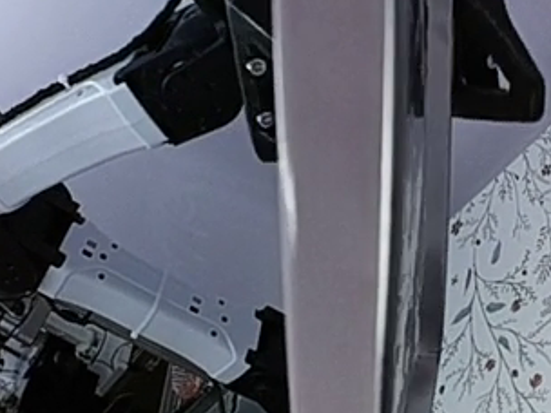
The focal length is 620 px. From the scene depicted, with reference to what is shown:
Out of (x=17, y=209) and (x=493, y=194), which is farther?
(x=493, y=194)

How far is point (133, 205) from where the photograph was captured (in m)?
0.761

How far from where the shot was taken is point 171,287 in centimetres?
52.6

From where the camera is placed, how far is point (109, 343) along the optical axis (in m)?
1.458

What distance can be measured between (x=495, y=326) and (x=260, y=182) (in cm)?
33.8

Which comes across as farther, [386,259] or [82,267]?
[82,267]

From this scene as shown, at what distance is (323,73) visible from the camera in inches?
1.99

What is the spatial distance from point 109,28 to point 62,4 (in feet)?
0.192

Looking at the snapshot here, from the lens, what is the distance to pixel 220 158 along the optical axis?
72.1cm

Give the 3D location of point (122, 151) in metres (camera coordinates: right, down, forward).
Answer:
(-0.098, -0.034, 0.386)

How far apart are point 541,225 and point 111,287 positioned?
38.2 centimetres

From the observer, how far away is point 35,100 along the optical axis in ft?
1.339

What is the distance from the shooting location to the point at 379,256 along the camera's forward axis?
2.17 inches

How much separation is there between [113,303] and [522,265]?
1.178 ft

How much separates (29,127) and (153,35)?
0.108 m

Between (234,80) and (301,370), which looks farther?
(234,80)

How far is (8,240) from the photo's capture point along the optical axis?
45.2 centimetres

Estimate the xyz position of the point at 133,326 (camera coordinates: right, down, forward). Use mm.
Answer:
(-123, 104, 519)

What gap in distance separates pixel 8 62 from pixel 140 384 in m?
0.932

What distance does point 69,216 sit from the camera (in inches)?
19.90

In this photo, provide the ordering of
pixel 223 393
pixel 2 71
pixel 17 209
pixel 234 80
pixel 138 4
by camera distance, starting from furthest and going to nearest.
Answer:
pixel 223 393 > pixel 2 71 > pixel 138 4 > pixel 17 209 > pixel 234 80

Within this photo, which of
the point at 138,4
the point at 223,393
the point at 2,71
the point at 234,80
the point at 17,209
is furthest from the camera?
the point at 223,393

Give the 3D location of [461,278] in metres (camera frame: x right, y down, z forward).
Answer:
(0.184, 0.073, 0.593)
